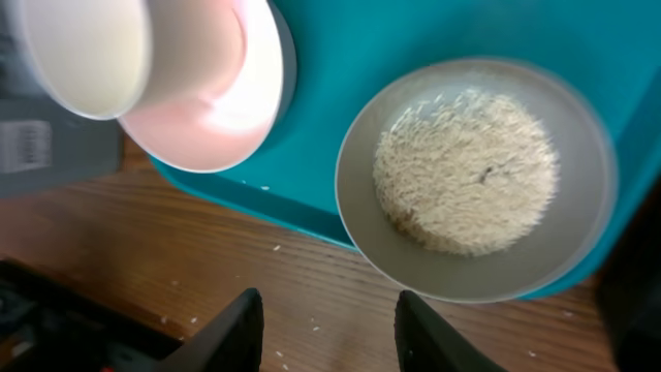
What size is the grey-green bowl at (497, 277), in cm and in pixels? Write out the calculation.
Actual span: about 13.3 cm
Edges: (336, 180), (616, 180)
Apparent span = 616 - 336 = 280 px
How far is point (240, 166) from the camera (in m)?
0.245
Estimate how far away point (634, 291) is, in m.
0.165
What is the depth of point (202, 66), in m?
0.167
